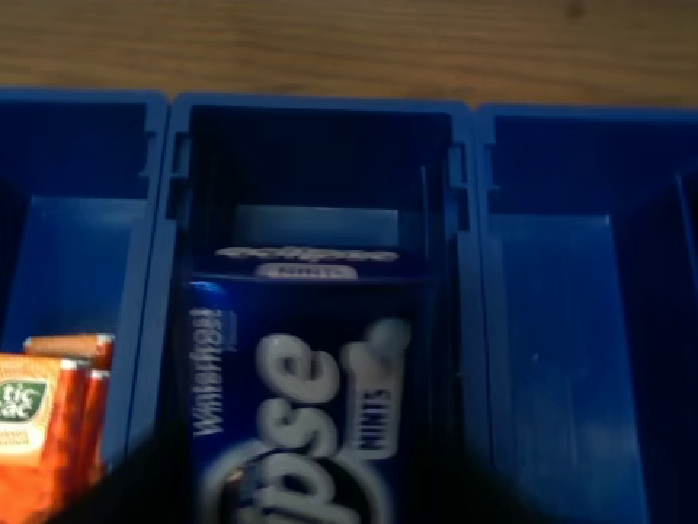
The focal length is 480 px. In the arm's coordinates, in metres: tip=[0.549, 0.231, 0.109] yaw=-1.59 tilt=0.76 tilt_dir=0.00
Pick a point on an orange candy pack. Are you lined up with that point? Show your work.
Orange candy pack: at (16, 475)
Spot straight below the gripper: (308, 412)
Gap right in the image ≈ -0.100 m
Gap up in the image ≈ -0.027 m
Image right, in the arm's axes = (cos(yaw), sin(yaw)) = (cos(-1.59), sin(-1.59)) = (-0.019, -1.000)
Image up, in the arm's axes = (-sin(yaw), cos(yaw)) = (1.000, -0.019)
Move = gap right · image right + gap up · image up = -0.100 · (-0.019, -1.000) + (-0.027) · (1.000, -0.019) = (-0.025, 0.101) m
New position = tip + move = (0.549, 0.231) + (-0.025, 0.101) = (0.524, 0.332) m
Distance to move = √((-0.025)² + 0.101²) = 0.104 m
Lined up (within 0.02 m)? 0.104 ≥ 0.02, so no
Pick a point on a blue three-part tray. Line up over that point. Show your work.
Blue three-part tray: at (586, 213)
Spot straight below the gripper: (308, 412)
Gap right in the image ≈ 0.126 m
Gap up in the image ≈ 0.089 m
Image right, in the arm's axes = (cos(yaw), sin(yaw)) = (cos(-1.59), sin(-1.59)) = (-0.019, -1.000)
Image up, in the arm's axes = (-sin(yaw), cos(yaw)) = (1.000, -0.019)
Move = gap right · image right + gap up · image up = 0.126 · (-0.019, -1.000) + 0.089 · (1.000, -0.019) = (0.087, -0.128) m
New position = tip + move = (0.549, 0.231) + (0.087, -0.128) = (0.636, 0.103) m
Distance to move = √(0.087² + (-0.128)²) = 0.155 m
Lined up before the move (within 0.02 m)? 0.155 ≥ 0.02, so no
